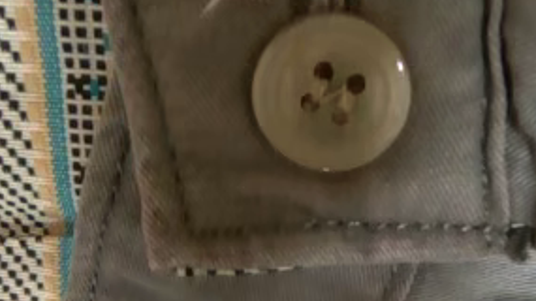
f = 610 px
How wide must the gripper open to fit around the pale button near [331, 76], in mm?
18 millimeters.

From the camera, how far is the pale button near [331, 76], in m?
0.067 meters.

